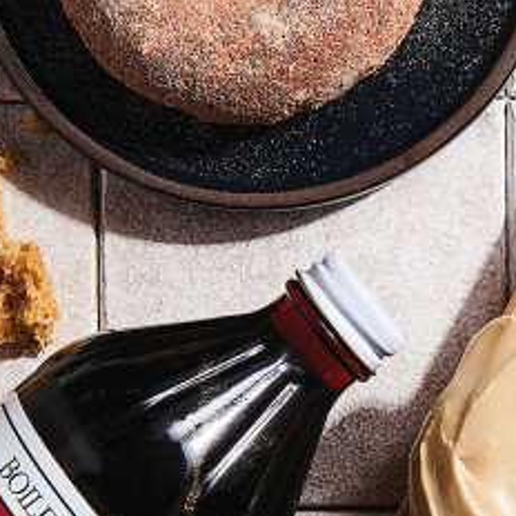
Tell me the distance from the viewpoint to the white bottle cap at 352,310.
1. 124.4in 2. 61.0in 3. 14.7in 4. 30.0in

3

